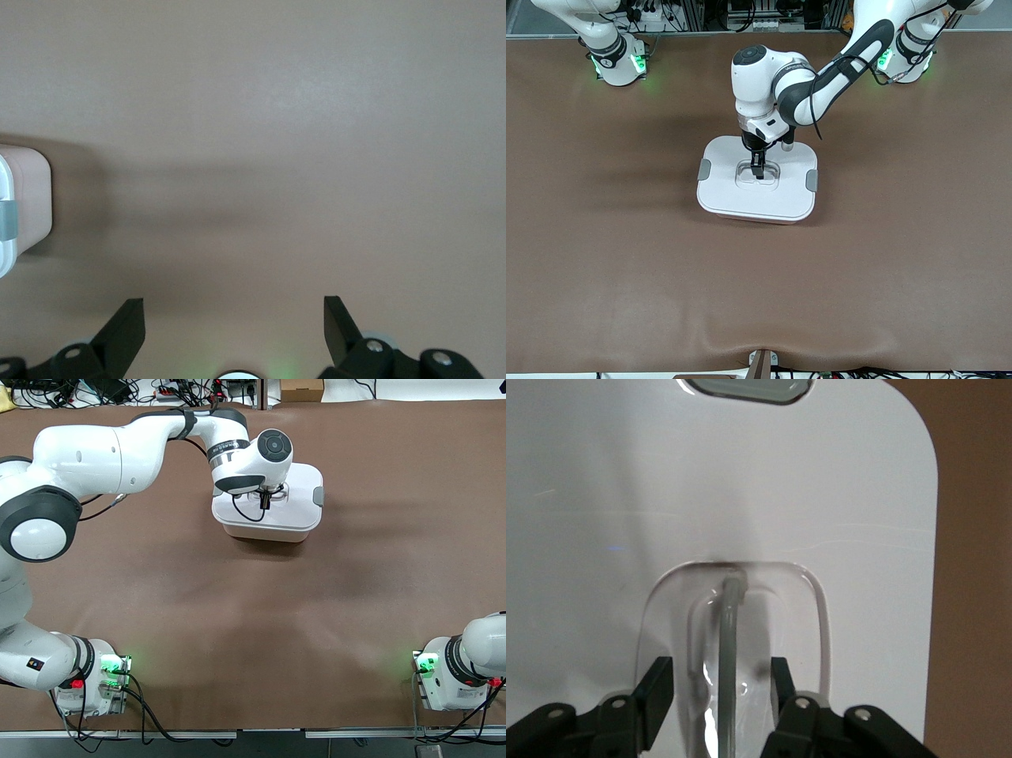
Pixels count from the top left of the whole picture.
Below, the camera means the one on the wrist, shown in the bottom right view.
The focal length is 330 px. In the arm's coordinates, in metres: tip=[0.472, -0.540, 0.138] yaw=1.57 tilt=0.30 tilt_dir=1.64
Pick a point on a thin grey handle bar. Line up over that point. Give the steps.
Thin grey handle bar: pixel (729, 642)
Spot straight below the gripper: (719, 685)
Error right in the image ≈ 0.003 m
Error up in the image ≈ 0.025 m
Image right, in the arm's axes = (cos(yaw), sin(yaw)) = (cos(1.57), sin(1.57)) = (0.001, 1.000)
Image up, in the arm's axes = (-sin(yaw), cos(yaw)) = (-1.000, 0.001)
Move = error right × image right + error up × image up = 0.003 × (0.001, 1.000) + 0.025 × (-1.000, 0.001) = (-0.025, 0.003) m
New position = tip + move = (0.472, -0.540) + (-0.025, 0.003) = (0.447, -0.537) m
Distance to move = √((-0.025)² + 0.003²) = 0.025 m
Lined up before moving (within 0.02 m)? 0.025 ≥ 0.02, so no
